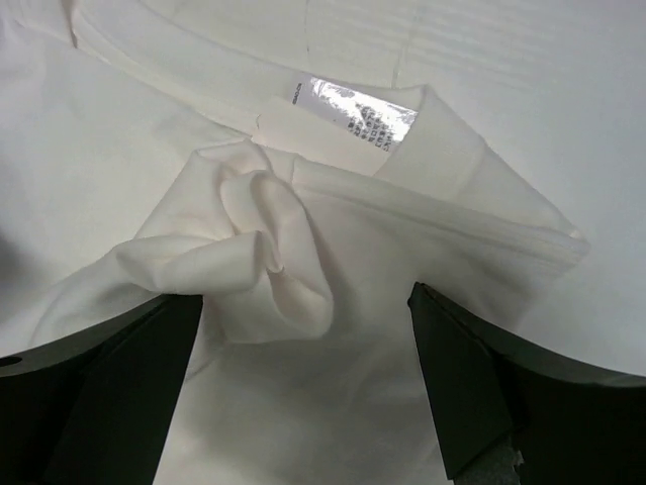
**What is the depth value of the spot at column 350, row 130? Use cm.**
15.2 cm

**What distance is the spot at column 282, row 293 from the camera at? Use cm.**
14.0 cm

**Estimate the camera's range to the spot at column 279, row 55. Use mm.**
158 mm

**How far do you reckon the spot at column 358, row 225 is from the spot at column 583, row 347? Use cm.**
9.3 cm

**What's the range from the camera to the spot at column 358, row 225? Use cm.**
14.7 cm

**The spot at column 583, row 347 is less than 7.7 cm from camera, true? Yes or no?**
no

